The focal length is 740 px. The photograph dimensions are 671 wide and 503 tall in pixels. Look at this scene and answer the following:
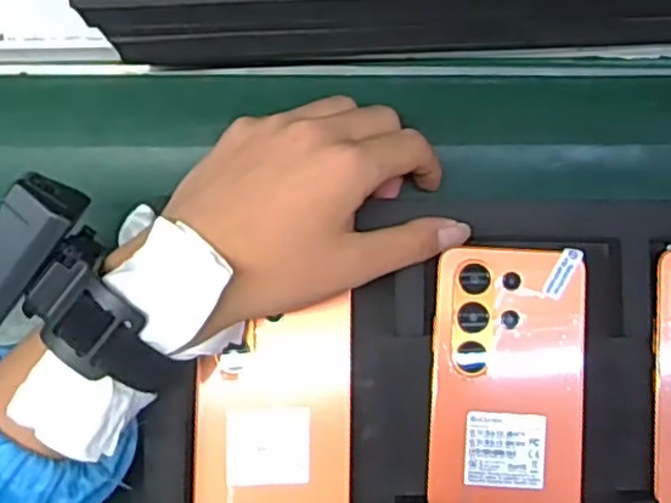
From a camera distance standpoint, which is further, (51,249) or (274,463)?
(274,463)

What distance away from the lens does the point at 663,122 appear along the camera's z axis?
15.88 inches

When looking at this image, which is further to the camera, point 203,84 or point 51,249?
point 203,84

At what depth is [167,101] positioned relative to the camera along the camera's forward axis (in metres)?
0.416

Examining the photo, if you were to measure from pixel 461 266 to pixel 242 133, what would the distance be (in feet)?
0.422

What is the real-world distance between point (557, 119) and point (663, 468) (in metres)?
0.196

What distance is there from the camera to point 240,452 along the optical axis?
0.377 m

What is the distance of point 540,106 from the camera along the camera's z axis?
41.0cm

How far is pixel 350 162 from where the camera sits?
329 mm

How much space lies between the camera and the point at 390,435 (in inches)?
14.81

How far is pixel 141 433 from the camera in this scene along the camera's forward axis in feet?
1.213

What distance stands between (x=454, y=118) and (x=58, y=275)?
0.217 m

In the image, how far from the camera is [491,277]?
0.380 m

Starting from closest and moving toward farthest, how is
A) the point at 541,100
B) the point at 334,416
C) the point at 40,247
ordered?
the point at 40,247, the point at 334,416, the point at 541,100

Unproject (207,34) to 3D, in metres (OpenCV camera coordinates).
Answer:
(-0.062, -0.106, 0.371)

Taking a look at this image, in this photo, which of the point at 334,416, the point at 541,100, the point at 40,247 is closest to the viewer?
the point at 40,247

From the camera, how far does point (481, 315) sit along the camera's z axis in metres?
0.377

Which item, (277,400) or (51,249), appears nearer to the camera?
(51,249)

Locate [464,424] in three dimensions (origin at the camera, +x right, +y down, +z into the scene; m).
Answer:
(0.066, 0.088, 0.372)

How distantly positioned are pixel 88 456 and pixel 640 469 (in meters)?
0.264

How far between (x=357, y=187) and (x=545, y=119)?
141 millimetres

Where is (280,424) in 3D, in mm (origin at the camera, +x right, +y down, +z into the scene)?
(-27, 87, 377)
